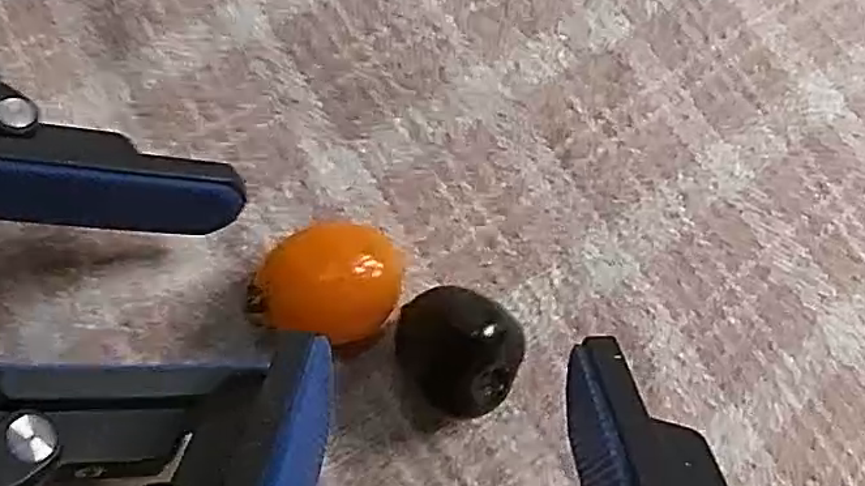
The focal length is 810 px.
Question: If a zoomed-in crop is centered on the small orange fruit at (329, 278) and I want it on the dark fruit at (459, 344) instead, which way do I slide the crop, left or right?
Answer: right

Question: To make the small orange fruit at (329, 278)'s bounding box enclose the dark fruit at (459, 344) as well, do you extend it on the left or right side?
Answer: right

